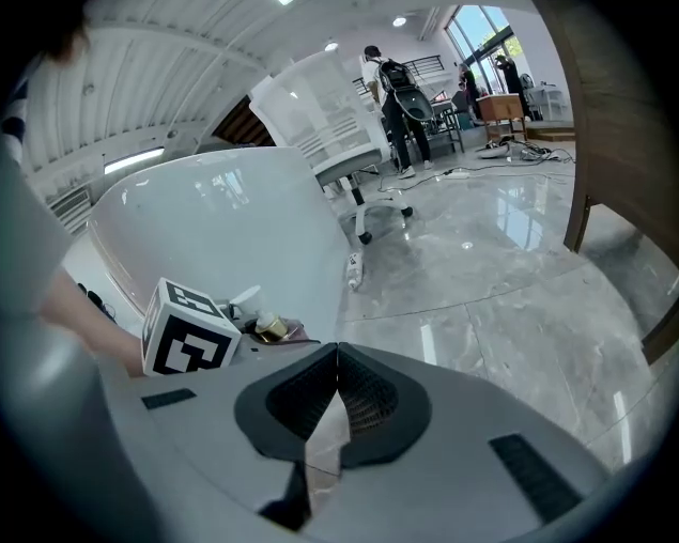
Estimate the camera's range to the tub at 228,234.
It's 253 millimetres away.
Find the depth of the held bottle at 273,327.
That's 188 millimetres.
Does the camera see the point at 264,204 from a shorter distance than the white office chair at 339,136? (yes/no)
Yes.
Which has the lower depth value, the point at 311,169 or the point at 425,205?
That would be the point at 311,169.
